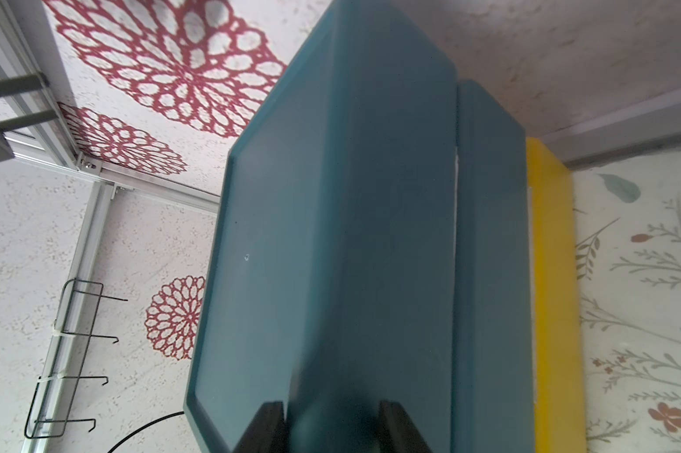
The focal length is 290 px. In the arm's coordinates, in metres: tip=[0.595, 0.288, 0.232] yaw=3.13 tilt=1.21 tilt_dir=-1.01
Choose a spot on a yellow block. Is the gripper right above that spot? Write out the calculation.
Yellow block: at (559, 382)
Spot straight below the gripper: (332, 421)
Error right in the image: about 0.010 m
Error up in the image: about 0.018 m
Image right, in the arm's axes = (cos(yaw), sin(yaw)) = (cos(3.13), sin(3.13)) = (-1.000, 0.012)
Image up, in the arm's axes = (-sin(yaw), cos(yaw)) = (-0.012, -1.000)
Move = error right * image right + error up * image up = 0.010 * (-1.000, 0.012) + 0.018 * (-0.012, -1.000) = (-0.010, -0.018) m
Goal = tip + move = (0.595, 0.288) + (-0.010, -0.018) = (0.585, 0.270) m
Distance to move = sqrt((-0.010)^2 + (-0.018)^2) = 0.021 m
Lined up (within 0.02 m)? 0.021 >= 0.02, so no
